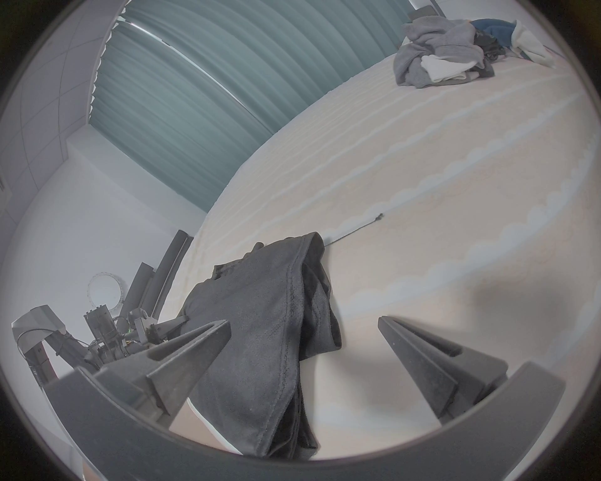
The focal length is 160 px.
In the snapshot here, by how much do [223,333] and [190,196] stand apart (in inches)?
102.16

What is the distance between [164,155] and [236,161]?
3.265ft

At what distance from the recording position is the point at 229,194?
756 millimetres

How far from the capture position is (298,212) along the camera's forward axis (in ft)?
0.750

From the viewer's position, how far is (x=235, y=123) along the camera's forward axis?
1.277m

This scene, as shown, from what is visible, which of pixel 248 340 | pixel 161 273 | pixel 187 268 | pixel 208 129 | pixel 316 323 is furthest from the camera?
pixel 161 273

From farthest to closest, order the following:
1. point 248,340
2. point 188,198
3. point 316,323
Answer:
point 188,198, point 248,340, point 316,323

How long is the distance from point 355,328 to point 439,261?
0.072 meters

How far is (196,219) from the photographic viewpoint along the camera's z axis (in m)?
2.135

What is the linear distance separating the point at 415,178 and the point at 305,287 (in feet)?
0.463

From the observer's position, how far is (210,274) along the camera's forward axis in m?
0.347

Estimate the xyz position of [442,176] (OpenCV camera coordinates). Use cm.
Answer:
(12.3, -5.6, 10.7)

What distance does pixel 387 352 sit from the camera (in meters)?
0.080

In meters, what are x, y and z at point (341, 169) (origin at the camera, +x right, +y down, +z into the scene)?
(0.059, -0.101, 0.214)

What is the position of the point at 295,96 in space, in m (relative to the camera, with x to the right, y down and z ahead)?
(-0.038, -1.208, 1.080)

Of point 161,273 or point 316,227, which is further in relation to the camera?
point 161,273

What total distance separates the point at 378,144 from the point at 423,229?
152 mm

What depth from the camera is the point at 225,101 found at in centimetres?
110.1

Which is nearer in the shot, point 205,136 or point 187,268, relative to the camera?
point 187,268

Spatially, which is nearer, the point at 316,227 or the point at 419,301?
the point at 419,301

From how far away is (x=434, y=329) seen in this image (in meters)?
0.069

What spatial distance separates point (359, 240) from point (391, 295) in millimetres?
55

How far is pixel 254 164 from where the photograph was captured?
0.778 metres
